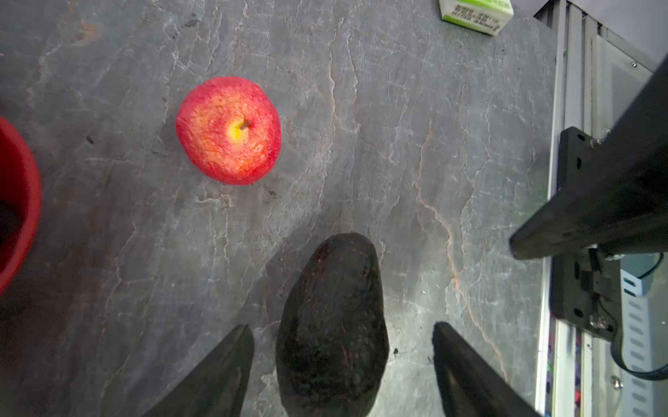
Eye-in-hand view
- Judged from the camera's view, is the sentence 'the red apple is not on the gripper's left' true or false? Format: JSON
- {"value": "false"}
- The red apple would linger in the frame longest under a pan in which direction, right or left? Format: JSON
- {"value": "left"}
